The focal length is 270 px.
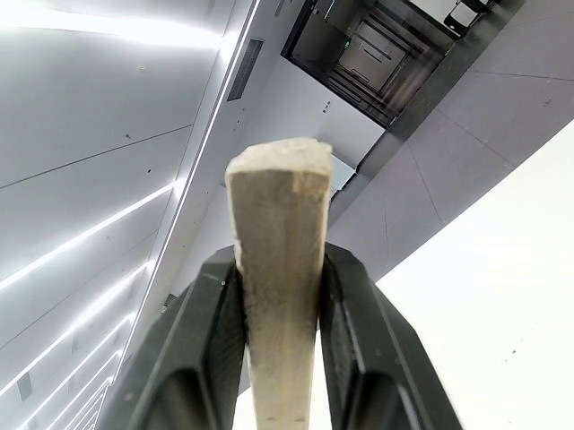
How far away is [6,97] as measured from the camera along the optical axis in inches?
63.48

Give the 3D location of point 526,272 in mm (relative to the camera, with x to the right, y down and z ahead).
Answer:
(214, 38, 242)

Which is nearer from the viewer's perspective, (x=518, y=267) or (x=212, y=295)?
(x=212, y=295)

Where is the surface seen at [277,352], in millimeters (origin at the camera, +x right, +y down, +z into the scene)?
(-3, 38, 86)

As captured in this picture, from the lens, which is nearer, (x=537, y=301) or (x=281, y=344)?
(x=281, y=344)

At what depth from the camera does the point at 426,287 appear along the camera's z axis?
352 mm

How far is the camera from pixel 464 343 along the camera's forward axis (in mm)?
255

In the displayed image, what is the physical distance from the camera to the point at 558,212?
248 mm

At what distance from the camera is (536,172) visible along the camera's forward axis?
0.303 metres

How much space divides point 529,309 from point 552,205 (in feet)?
0.369

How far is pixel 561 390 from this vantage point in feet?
0.546

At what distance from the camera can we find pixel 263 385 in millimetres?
94

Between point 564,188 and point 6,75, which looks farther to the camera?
point 6,75

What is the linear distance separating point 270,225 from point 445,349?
28.5cm

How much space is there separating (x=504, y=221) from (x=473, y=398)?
19.2 cm

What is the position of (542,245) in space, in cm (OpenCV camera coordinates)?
(23.0, 1.4, 24.3)

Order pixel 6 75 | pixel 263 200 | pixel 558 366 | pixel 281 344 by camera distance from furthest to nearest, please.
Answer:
1. pixel 6 75
2. pixel 558 366
3. pixel 281 344
4. pixel 263 200

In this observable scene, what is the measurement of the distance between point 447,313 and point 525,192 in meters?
0.161

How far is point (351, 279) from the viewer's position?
0.230 ft

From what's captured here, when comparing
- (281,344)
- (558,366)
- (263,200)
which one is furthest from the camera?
(558,366)

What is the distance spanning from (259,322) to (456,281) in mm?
309

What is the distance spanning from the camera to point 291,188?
6.2cm
